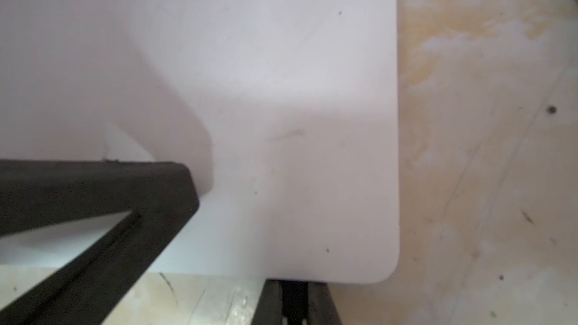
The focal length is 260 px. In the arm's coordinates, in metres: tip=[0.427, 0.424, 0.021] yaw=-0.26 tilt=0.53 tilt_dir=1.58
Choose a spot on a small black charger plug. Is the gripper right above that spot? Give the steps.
Small black charger plug: pixel (294, 308)
Where the gripper would land: (294, 298)
Offset right in the image ≈ 0.001 m
Offset up in the image ≈ -0.001 m
Image right, in the arm's axes = (cos(yaw), sin(yaw)) = (cos(-0.26), sin(-0.26)) = (0.966, -0.257)
Image up, in the arm's axes = (-sin(yaw), cos(yaw)) = (0.257, 0.966)
Move = offset right · image right + offset up · image up = 0.001 · (0.966, -0.257) + (-0.001) · (0.257, 0.966) = (0.001, -0.001) m
Goal = tip + move = (0.427, 0.424) + (0.001, -0.001) = (0.428, 0.423) m
Distance to move = √(0.001² + (-0.001)²) = 0.001 m
Lined up (within 0.02 m)? 0.001 < 0.02, so yes
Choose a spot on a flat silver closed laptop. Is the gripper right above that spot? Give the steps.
Flat silver closed laptop: pixel (281, 84)
Where the gripper would land: (294, 298)
Offset right in the image ≈ -0.002 m
Offset up in the image ≈ 0.071 m
Image right, in the arm's axes = (cos(yaw), sin(yaw)) = (cos(-0.26), sin(-0.26)) = (0.966, -0.257)
Image up, in the arm's axes = (-sin(yaw), cos(yaw)) = (0.257, 0.966)
Move = offset right · image right + offset up · image up = -0.002 · (0.966, -0.257) + 0.071 · (0.257, 0.966) = (0.016, 0.069) m
Goal = tip + move = (0.427, 0.424) + (0.016, 0.069) = (0.443, 0.493) m
Distance to move = √(0.016² + 0.069²) = 0.071 m
Lined up (within 0.02 m)? 0.071 ≥ 0.02, so no
